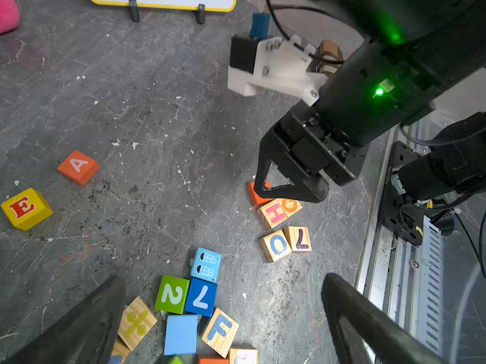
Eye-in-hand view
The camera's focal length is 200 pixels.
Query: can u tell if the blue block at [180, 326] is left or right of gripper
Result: That's left.
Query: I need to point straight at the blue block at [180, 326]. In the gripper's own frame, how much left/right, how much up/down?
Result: The gripper should go 4 cm to the left and 13 cm down.
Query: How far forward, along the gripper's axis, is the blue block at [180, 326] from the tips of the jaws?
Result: 5 cm or so.
